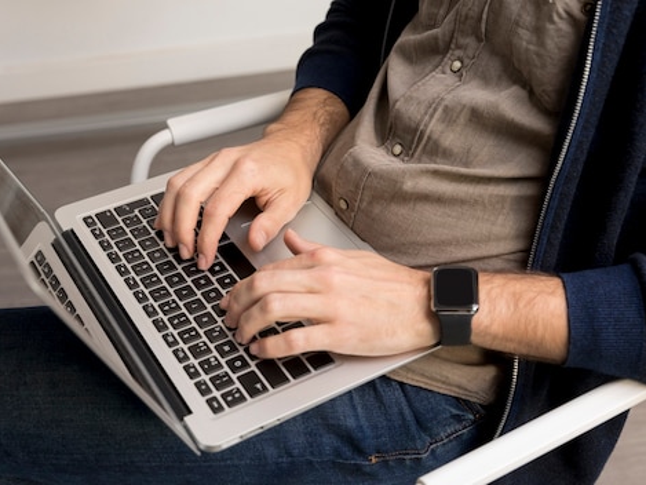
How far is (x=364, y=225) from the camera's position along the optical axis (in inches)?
40.0

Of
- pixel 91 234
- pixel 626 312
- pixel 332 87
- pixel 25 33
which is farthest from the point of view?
pixel 25 33

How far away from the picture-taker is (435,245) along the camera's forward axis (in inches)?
38.3

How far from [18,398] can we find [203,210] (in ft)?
0.96

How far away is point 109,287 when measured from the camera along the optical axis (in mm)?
956

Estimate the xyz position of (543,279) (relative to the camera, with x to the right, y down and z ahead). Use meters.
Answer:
(0.22, 0.04, 0.87)

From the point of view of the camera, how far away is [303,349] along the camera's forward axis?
2.70 ft

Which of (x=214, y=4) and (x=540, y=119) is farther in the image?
(x=214, y=4)

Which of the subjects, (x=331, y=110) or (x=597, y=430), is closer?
(x=597, y=430)

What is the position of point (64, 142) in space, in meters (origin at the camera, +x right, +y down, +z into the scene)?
(-0.72, -0.28, 2.41)

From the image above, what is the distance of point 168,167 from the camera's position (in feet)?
7.45

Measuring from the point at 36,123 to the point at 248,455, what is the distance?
169 centimetres

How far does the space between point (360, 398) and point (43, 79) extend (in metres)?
1.94

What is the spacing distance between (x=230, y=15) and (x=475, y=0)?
171cm

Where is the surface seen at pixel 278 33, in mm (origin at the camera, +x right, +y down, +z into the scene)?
(-132, -625, 2634)

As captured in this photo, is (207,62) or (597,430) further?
(207,62)

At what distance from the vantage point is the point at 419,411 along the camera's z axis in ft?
3.09

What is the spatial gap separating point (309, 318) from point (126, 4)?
188 cm

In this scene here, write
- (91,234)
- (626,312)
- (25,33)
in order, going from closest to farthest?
(626,312)
(91,234)
(25,33)

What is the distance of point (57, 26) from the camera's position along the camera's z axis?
2.49 meters

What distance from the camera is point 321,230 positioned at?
1.04 metres

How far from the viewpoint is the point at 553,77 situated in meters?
0.89

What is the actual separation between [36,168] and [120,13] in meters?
0.53
